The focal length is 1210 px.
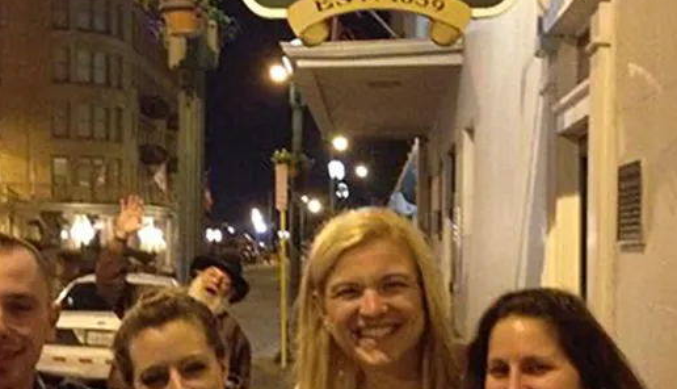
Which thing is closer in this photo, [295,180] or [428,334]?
[428,334]

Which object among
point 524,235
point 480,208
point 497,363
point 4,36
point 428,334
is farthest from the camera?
point 4,36

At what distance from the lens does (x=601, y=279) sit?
546cm

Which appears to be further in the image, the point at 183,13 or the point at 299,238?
the point at 299,238

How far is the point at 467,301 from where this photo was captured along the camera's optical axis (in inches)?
473

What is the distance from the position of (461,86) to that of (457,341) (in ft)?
33.7

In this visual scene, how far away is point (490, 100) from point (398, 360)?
7.49 metres

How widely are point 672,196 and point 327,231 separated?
205 centimetres

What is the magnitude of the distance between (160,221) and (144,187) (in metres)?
2.47

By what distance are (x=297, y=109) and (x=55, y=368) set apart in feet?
31.6

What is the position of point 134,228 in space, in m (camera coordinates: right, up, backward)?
(-1.02, -0.17, -6.01)

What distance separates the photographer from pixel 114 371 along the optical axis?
284 cm

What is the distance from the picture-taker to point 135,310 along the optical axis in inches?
104

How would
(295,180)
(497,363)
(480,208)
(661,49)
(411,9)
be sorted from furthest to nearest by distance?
(295,180) → (480,208) → (411,9) → (661,49) → (497,363)

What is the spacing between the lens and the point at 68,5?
208 ft

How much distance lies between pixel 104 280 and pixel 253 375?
9.67 m

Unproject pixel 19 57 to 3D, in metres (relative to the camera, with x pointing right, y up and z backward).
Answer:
(-16.79, 7.20, -63.35)

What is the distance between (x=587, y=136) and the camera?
6.49m

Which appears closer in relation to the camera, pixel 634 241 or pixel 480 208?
pixel 634 241

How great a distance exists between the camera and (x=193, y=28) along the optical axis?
9.20 meters

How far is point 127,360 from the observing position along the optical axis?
8.57 ft

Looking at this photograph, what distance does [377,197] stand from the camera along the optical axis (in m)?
45.1

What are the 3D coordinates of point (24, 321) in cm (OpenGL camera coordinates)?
(-66, -27, -253)
